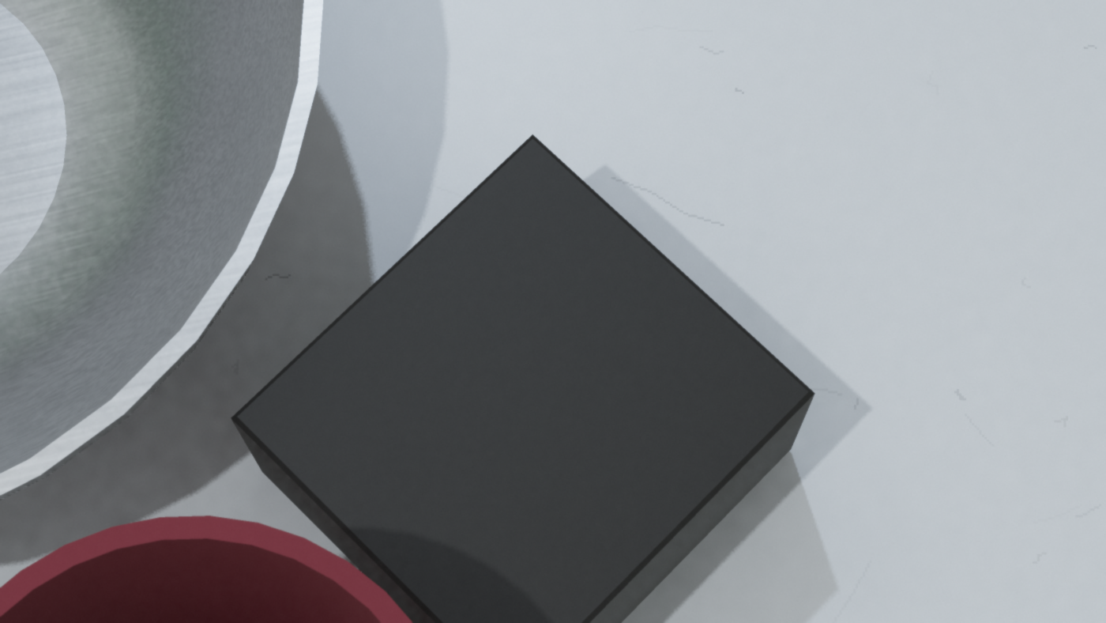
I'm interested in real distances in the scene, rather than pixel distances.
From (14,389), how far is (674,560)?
11.5 cm

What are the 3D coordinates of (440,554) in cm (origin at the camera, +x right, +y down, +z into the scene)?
(-1.7, 3.7, 32.3)

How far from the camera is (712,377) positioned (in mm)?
331

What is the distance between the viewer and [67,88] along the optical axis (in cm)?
38.3

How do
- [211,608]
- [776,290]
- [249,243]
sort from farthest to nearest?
1. [776,290]
2. [249,243]
3. [211,608]

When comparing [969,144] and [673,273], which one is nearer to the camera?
[673,273]

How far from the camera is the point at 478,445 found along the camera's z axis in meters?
0.328

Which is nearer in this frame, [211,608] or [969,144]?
[211,608]

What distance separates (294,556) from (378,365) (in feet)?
0.214

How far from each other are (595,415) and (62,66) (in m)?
0.126

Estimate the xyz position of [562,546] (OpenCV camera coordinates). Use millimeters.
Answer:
(1, 36, 323)

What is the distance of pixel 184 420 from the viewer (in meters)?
0.369

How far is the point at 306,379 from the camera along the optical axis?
1.088 ft

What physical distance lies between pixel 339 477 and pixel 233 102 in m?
0.074

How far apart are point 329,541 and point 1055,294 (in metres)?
0.134

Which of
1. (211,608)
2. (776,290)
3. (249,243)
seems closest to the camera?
(211,608)

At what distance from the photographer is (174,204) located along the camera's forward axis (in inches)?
14.42

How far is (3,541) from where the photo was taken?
363 millimetres

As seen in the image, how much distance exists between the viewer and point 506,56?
390mm

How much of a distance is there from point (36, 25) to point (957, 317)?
174mm

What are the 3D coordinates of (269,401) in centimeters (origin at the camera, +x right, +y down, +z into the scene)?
(-4.4, 1.4, 33.1)

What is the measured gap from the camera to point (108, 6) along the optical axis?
0.385m

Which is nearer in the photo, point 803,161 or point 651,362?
point 651,362
